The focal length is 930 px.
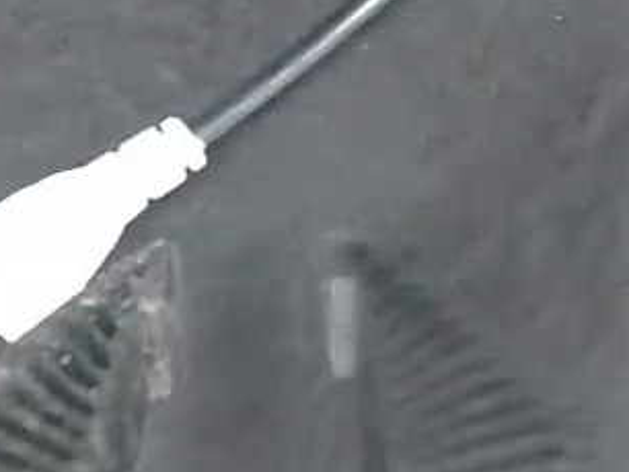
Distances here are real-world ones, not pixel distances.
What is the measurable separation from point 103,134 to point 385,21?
48 millimetres

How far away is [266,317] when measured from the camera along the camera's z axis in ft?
0.53

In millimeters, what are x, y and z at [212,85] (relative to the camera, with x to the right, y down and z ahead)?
(-16, -24, 144)

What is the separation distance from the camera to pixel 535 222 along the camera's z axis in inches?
6.79

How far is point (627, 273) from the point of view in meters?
0.18

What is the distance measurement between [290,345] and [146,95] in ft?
0.17

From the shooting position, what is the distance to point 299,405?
17.1cm

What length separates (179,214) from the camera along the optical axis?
0.15 m

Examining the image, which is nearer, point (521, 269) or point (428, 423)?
point (428, 423)

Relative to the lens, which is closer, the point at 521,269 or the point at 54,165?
the point at 54,165

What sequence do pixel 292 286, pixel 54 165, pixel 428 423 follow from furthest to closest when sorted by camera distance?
pixel 292 286, pixel 54 165, pixel 428 423

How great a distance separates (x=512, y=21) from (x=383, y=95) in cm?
2.5

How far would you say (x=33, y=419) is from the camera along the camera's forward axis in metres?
0.10

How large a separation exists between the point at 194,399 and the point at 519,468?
0.08m

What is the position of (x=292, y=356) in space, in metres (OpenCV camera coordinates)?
(-0.004, 0.021, 0.167)

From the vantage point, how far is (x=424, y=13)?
15.0 cm

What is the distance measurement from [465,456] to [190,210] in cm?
7.1

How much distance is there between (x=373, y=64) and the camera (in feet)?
0.49

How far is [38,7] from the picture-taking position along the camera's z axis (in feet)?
0.43

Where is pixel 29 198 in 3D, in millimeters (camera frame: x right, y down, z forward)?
(-44, -6, 141)

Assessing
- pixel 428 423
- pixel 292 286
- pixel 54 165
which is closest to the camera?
pixel 428 423

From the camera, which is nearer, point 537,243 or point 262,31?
point 262,31

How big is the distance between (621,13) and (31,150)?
0.10 m
